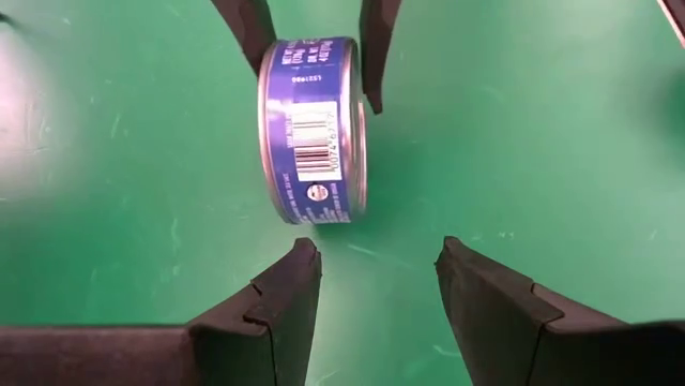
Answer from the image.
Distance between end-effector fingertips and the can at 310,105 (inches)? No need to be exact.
2 inches.
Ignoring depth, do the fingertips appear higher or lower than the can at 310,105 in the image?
Lower.
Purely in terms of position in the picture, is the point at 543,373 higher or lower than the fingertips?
Lower.
